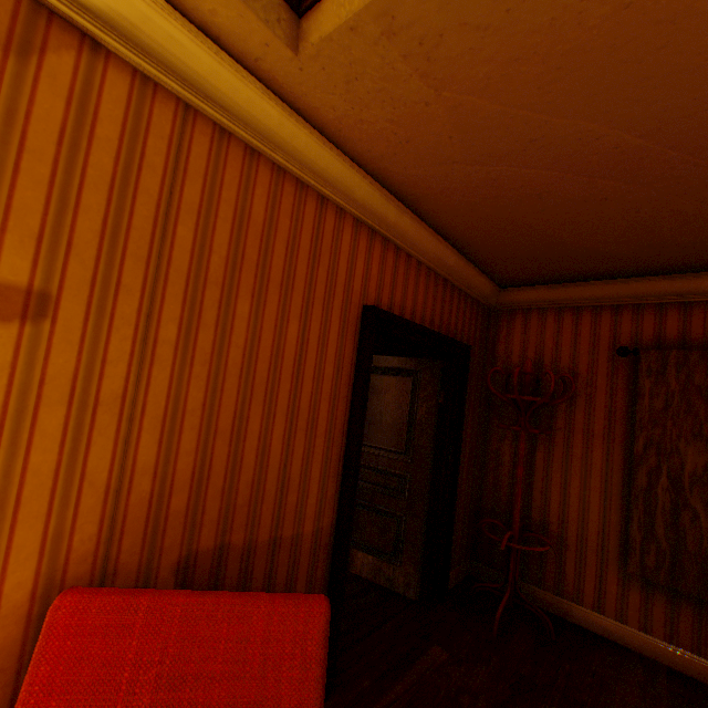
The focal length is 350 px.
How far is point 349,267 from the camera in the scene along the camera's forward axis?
2.26 m

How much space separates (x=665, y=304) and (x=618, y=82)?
8.41 ft

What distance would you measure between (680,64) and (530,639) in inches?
149

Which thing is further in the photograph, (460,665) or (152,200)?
(460,665)

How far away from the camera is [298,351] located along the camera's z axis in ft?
6.46

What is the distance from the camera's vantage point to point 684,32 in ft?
3.89

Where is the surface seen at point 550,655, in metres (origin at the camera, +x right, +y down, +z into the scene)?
(1.54, 2.36, 2.77)

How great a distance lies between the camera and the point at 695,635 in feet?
9.05

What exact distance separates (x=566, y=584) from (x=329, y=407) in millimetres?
3055

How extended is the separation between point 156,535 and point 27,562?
15.6 inches

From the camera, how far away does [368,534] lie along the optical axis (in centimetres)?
360

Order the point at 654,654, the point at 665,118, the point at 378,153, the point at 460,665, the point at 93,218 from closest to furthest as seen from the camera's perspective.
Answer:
the point at 93,218, the point at 665,118, the point at 378,153, the point at 460,665, the point at 654,654

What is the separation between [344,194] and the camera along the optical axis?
2135 mm

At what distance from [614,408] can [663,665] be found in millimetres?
2024

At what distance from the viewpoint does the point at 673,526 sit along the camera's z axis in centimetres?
286

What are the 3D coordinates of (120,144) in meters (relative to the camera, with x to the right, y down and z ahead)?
(-0.86, -0.77, 1.29)

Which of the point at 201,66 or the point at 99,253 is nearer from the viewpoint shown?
the point at 99,253

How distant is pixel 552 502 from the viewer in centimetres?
349

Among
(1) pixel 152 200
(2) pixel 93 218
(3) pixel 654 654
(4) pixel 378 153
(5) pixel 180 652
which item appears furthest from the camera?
(3) pixel 654 654

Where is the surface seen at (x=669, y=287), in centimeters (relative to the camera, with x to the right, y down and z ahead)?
(277, -59, 311)

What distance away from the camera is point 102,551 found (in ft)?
4.27

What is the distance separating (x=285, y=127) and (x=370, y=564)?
3741mm

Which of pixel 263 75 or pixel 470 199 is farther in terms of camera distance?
pixel 470 199
